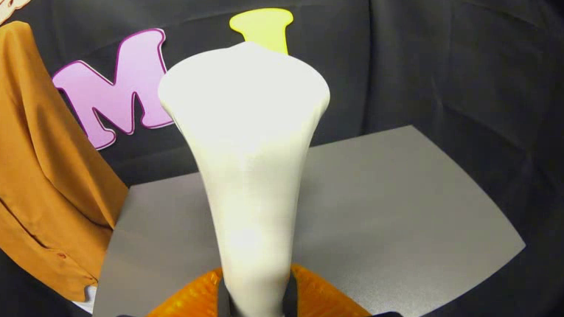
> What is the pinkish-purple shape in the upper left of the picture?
It is a cut-out letter M.
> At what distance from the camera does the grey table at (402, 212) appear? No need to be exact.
approx. 0.26 m
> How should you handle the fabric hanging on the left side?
Pinch it lightly by an edge and move it slowly so it doesn't get pulled down or snagged.
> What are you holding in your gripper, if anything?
A white object with a flared top
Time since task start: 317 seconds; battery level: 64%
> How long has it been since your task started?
317 seconds
